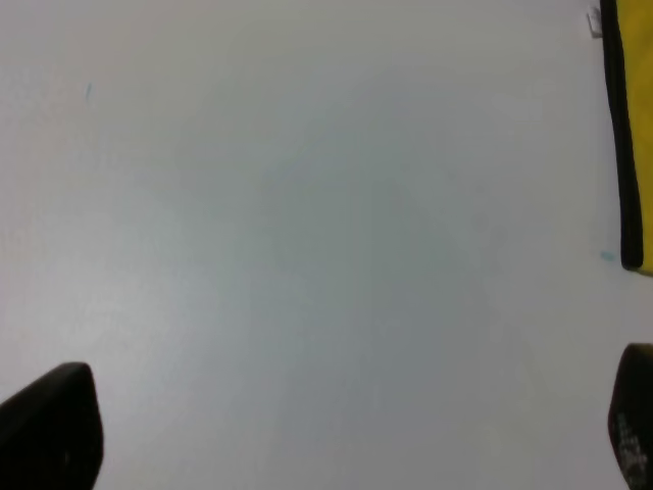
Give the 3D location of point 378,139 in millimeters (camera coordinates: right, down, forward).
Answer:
(34, -66, 401)

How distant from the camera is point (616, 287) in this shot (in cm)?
37.2

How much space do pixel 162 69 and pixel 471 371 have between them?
10.66 inches

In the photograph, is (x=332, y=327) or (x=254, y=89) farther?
(x=254, y=89)

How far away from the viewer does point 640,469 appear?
9.8cm

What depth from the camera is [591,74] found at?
0.432m

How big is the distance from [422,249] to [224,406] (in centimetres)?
14.6

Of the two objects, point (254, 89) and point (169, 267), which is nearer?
point (169, 267)

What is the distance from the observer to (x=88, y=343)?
13.26 inches

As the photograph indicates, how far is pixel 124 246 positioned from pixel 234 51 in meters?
0.153

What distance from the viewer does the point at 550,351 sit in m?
0.354

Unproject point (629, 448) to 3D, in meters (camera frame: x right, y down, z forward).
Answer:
(0.049, 0.034, 0.102)

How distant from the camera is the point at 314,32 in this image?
1.412ft

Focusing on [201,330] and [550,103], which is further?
[550,103]

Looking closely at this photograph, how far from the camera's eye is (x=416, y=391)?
34.0 cm

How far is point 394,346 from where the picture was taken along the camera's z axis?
13.74 inches

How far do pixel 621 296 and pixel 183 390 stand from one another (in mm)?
258

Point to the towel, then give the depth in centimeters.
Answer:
[641,102], 40.2 centimeters
